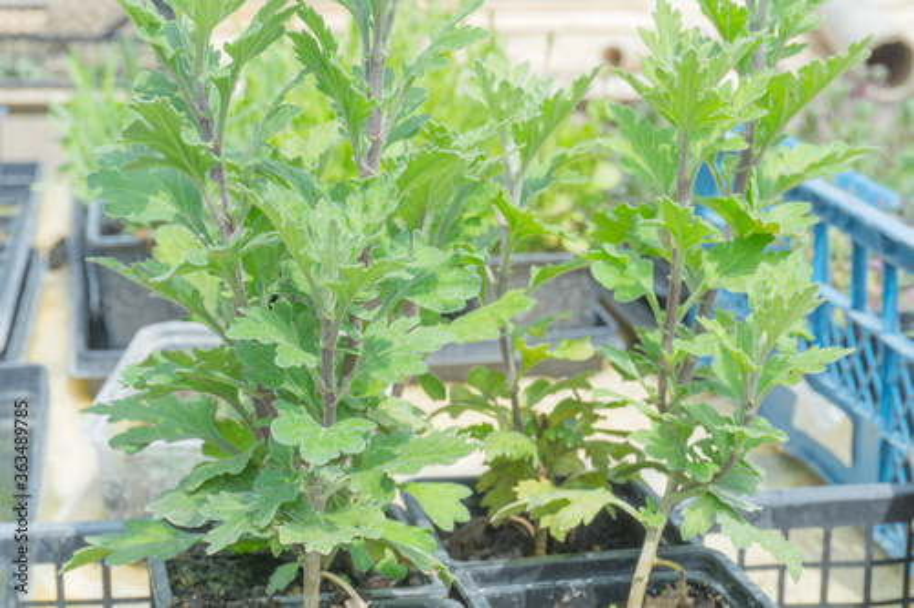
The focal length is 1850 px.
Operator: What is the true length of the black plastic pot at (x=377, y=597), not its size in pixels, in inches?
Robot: about 4 inches
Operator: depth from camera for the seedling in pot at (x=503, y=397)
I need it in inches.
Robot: about 27 inches
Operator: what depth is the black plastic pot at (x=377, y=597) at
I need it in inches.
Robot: about 24 inches
